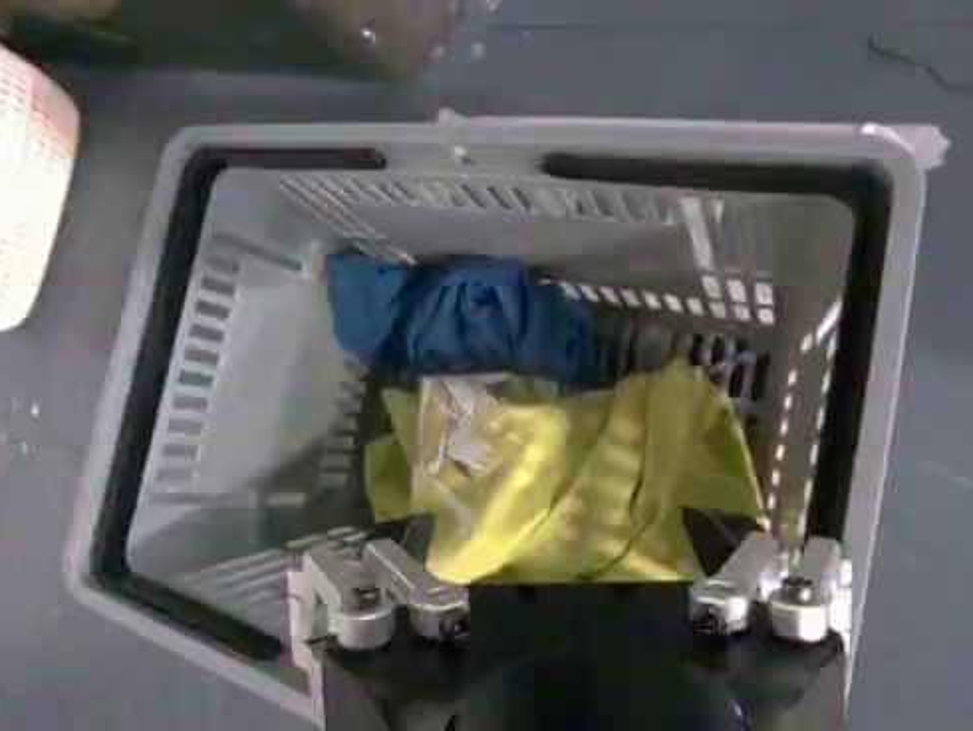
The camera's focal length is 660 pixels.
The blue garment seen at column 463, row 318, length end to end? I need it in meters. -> ~0.210 m.
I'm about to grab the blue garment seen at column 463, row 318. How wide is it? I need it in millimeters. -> ~87 mm.
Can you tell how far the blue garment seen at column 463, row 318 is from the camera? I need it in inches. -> ~18.7 in.
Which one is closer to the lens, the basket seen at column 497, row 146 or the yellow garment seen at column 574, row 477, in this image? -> The basket.
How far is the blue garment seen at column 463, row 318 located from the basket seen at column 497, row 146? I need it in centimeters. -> ~16.8 cm.
